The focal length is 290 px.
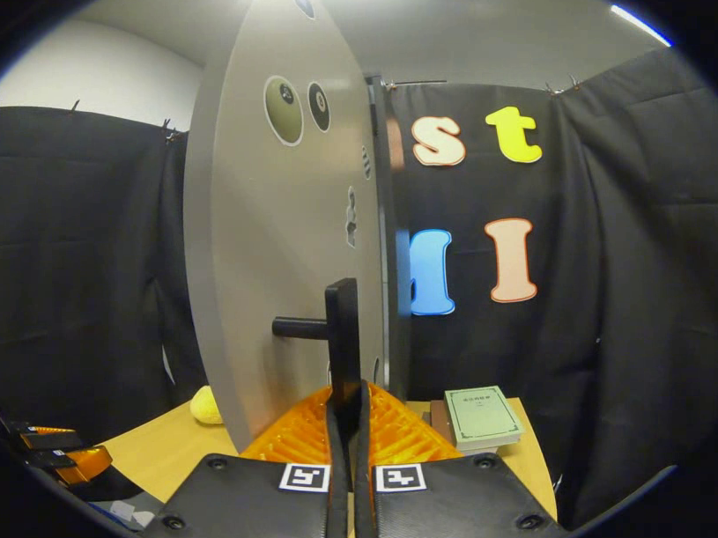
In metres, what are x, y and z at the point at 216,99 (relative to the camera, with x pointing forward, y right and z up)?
(0.070, -0.047, 0.065)

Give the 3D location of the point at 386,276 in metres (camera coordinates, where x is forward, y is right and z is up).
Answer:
(0.375, 0.037, -0.011)

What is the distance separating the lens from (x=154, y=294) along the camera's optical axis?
0.960 metres

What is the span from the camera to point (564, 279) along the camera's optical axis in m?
0.722

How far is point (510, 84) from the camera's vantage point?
79.1 centimetres

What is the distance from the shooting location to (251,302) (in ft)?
0.302

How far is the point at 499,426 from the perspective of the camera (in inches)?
19.42

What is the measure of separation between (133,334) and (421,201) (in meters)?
1.208

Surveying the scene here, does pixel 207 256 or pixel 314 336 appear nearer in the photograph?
pixel 207 256

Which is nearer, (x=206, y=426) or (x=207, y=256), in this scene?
(x=207, y=256)

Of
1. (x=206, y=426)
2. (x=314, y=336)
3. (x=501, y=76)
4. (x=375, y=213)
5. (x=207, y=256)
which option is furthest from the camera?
(x=501, y=76)

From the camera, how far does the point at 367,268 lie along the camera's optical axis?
11.40 inches

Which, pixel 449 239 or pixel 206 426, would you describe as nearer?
pixel 206 426

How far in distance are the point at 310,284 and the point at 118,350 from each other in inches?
44.64

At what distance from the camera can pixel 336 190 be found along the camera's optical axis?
19.0 cm

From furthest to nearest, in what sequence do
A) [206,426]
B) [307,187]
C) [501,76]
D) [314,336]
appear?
[501,76]
[206,426]
[307,187]
[314,336]

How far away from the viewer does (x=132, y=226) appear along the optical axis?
0.839m

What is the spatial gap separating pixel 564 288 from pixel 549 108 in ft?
2.585

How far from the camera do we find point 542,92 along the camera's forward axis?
2.451 ft

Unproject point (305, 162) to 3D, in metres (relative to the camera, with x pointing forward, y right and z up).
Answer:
(0.138, -0.028, 0.064)

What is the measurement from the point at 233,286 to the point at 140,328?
117.3 cm

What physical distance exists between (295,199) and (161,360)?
49.27 inches

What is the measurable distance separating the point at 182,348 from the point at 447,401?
3.438 feet
